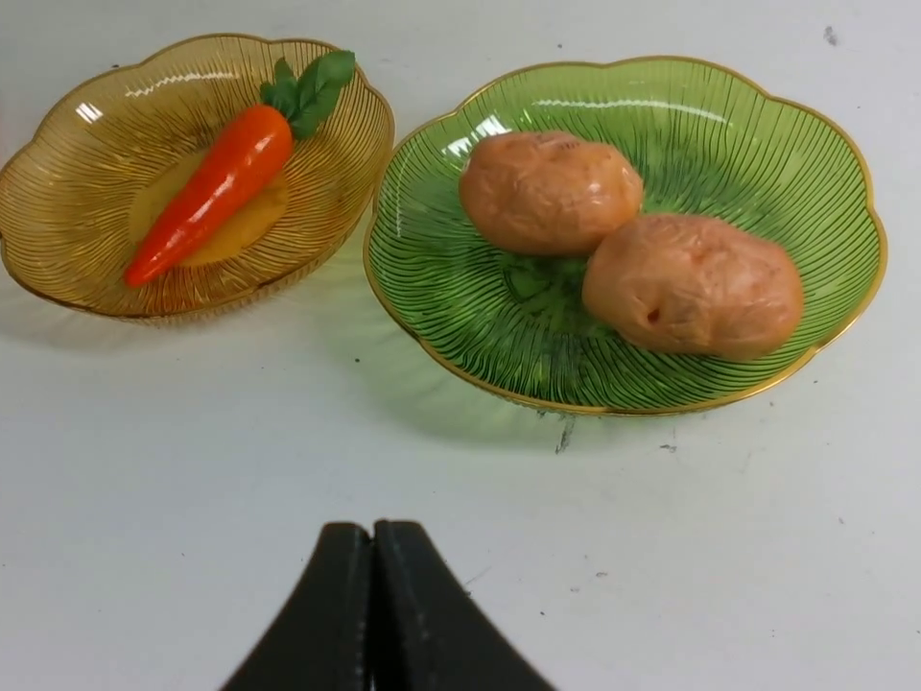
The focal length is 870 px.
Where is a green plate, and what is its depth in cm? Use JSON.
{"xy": [740, 156], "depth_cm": 48.0}
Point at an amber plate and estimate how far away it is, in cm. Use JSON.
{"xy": [126, 132], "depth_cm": 55.5}
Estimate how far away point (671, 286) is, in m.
0.38
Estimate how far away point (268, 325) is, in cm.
49.0
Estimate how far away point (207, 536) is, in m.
0.42
